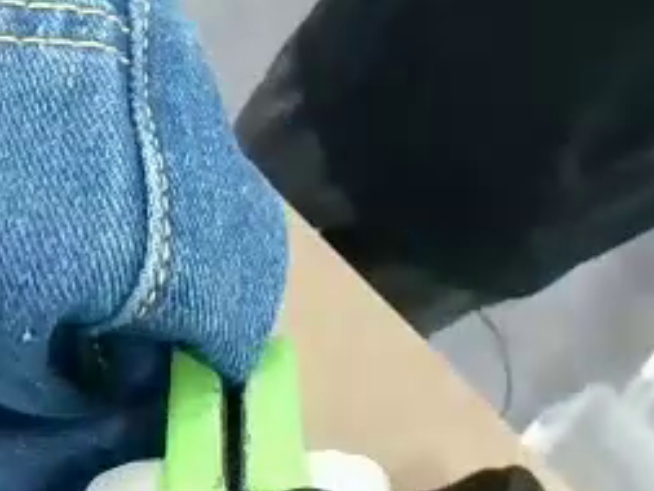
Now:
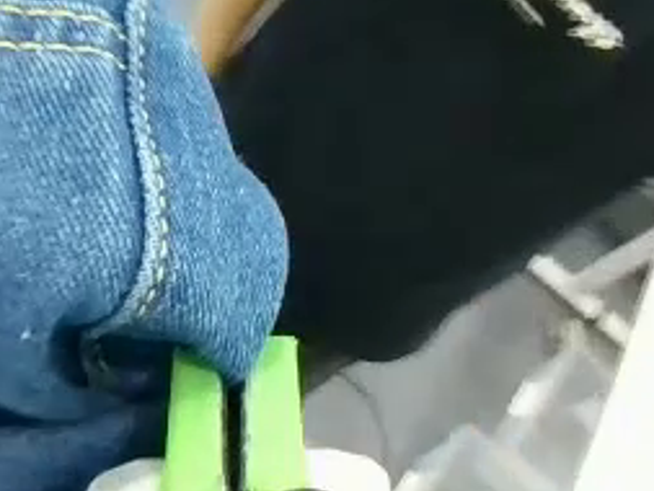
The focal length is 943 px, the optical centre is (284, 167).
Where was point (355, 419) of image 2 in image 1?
[484, 361]
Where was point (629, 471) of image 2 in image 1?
out of view
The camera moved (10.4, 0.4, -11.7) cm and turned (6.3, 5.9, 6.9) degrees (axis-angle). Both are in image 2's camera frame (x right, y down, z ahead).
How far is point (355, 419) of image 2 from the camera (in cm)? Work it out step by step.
Match in image 1: (484, 361)
Lens distortion: too large to triangulate
Depth by eye ≈ 185.0 cm
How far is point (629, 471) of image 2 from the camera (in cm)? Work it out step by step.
Match in image 1: out of view, so can't triangulate
Depth by eye ≈ 96.2 cm
